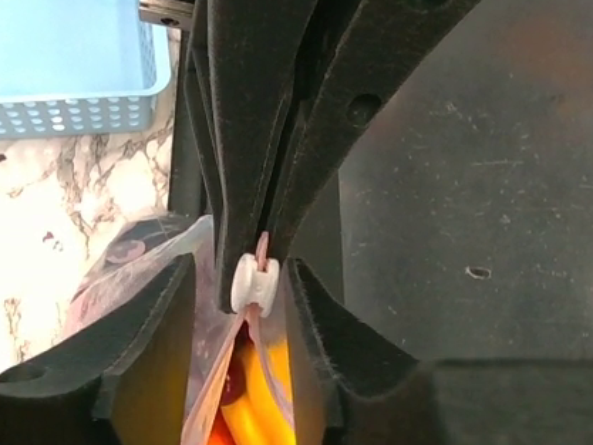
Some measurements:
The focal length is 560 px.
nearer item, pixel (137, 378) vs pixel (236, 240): pixel (137, 378)
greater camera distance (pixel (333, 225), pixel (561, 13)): pixel (561, 13)
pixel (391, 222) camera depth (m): 0.53
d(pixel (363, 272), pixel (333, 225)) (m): 0.05
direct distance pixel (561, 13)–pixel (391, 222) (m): 0.36
